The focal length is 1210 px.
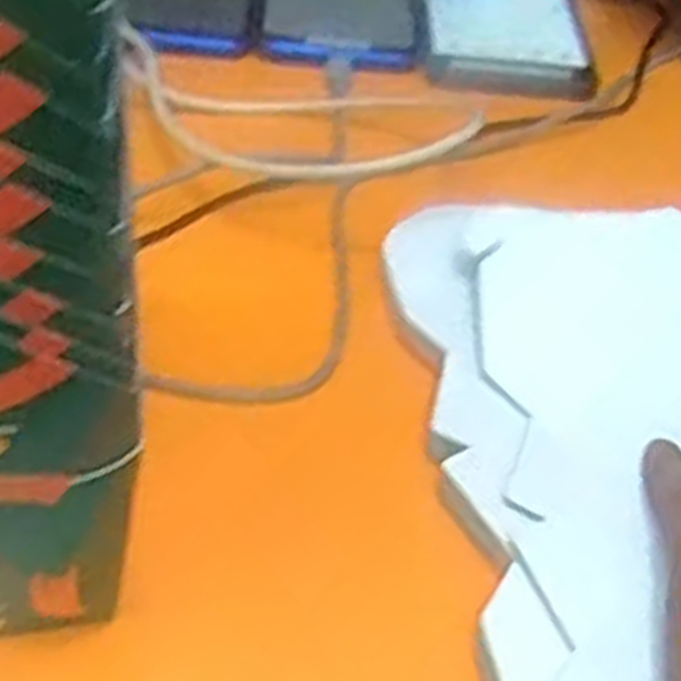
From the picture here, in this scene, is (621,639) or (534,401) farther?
(534,401)

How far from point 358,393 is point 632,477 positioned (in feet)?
0.297

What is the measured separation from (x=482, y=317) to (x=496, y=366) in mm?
20

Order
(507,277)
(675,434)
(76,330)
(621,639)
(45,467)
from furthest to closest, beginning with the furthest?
(507,277) → (675,434) → (621,639) → (45,467) → (76,330)

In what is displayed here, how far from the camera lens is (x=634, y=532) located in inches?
12.23

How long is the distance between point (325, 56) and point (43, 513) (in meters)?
0.330

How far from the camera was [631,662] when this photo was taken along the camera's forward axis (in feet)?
0.905

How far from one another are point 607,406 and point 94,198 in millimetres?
192

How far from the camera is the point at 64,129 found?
0.188 metres

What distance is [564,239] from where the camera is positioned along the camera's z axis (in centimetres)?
38.7

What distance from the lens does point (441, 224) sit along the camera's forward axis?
405 mm

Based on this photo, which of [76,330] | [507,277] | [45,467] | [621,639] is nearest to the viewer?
[76,330]

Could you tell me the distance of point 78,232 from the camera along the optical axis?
0.203m

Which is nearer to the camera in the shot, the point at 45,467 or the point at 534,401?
the point at 45,467

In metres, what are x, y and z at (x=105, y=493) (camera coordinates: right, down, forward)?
(-0.049, 0.032, 0.256)

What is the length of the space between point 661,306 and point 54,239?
221 mm

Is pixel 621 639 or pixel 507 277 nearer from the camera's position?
pixel 621 639

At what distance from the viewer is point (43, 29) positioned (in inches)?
6.90

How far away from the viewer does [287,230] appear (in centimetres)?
43.0

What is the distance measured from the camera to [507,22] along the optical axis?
1.861ft

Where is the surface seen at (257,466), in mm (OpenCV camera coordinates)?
(-26, 39, 384)

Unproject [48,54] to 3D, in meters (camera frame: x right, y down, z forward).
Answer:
(-0.043, -0.042, 0.178)

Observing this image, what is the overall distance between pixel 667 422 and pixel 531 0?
0.312 m
